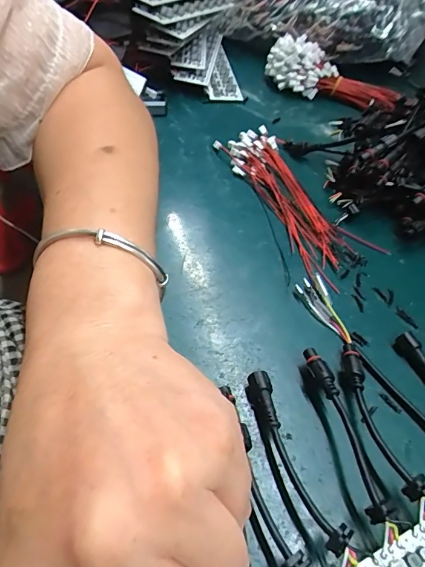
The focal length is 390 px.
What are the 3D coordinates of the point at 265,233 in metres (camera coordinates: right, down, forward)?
(0.044, -0.042, 0.322)

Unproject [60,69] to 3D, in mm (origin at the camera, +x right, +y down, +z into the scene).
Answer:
(-89, -124, 225)

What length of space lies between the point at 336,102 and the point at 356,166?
19.1 cm

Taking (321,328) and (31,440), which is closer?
(31,440)

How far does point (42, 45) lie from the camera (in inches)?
8.41

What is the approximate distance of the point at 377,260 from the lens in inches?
12.06

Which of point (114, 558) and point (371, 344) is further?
point (371, 344)

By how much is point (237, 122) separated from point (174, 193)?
0.137 metres

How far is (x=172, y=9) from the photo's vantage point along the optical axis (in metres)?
0.417

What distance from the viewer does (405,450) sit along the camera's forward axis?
21.7cm

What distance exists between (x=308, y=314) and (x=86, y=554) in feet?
0.698

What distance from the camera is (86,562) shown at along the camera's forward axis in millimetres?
89

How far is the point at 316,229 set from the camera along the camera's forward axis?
1.058 ft

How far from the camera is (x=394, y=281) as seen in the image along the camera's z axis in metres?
0.292

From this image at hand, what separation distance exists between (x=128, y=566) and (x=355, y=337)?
20.5cm

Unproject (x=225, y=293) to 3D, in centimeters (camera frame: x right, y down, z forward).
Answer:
(1.0, 0.7, 29.0)

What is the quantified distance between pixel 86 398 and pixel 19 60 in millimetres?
188

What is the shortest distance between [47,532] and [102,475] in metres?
0.017

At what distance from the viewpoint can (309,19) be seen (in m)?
0.485

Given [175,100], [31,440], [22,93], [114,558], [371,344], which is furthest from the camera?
[175,100]

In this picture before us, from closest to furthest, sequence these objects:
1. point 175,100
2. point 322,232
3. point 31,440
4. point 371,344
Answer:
point 31,440, point 371,344, point 322,232, point 175,100

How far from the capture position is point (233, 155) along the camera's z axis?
1.272 ft

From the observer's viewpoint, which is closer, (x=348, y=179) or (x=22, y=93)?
(x=22, y=93)
